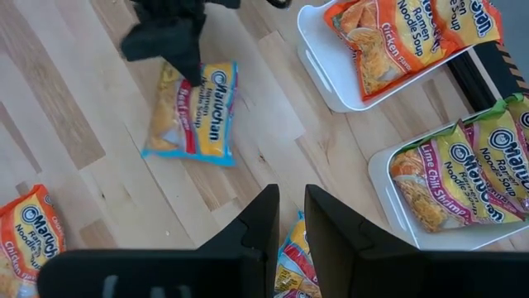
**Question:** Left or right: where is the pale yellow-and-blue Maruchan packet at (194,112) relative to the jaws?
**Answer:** Left.

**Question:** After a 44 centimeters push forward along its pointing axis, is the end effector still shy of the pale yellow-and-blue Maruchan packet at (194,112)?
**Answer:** no

